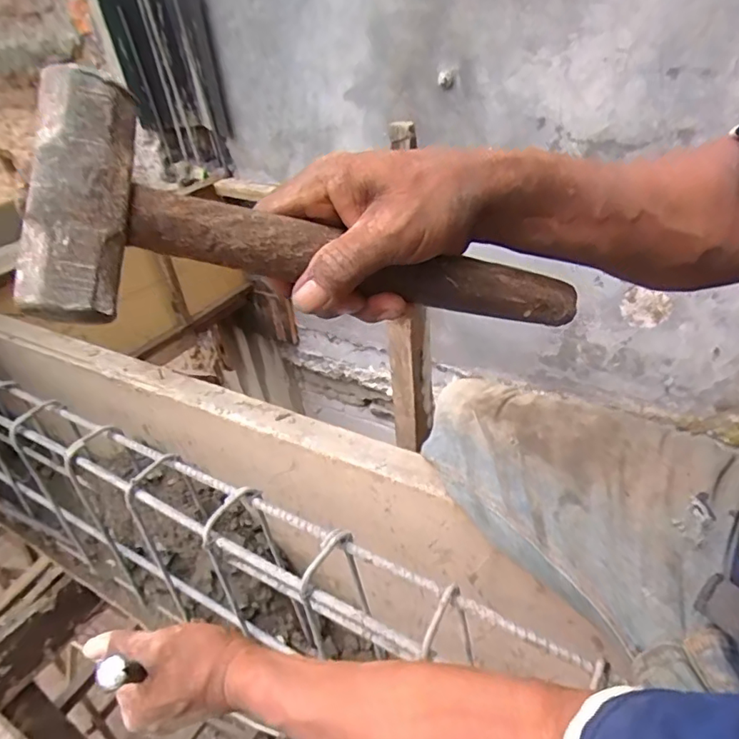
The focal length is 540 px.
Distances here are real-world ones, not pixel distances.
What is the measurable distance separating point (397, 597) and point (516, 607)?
0.615 feet

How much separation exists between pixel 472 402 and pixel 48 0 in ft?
6.614

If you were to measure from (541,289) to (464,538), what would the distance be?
0.356 metres

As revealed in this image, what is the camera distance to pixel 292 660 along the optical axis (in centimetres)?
37.1

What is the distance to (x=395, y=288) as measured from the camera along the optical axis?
0.299m

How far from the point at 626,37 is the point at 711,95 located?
182mm

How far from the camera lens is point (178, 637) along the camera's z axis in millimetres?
384

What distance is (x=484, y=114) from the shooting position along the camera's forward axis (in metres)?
1.133

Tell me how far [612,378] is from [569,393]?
0.127 meters

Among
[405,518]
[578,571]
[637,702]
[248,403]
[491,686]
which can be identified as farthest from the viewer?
[248,403]

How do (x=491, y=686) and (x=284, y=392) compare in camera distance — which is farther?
(x=284, y=392)

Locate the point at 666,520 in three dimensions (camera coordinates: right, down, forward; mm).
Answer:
(222, 113, 402)

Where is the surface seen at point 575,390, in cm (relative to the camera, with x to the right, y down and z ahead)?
(57.1, 5.7, 148.7)

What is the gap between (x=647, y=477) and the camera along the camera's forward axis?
43.4 cm

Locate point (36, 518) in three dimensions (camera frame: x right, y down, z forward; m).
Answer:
(-0.626, 0.279, 1.021)

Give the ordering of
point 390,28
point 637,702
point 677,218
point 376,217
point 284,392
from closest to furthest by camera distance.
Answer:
point 637,702 → point 376,217 → point 677,218 → point 390,28 → point 284,392

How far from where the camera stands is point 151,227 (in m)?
0.231

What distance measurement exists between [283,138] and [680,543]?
1.380m

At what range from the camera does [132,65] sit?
5.252ft

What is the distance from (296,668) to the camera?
0.362m

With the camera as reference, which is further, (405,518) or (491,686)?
(405,518)

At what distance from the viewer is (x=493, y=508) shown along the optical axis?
51.8 centimetres

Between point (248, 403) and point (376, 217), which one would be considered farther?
point (248, 403)
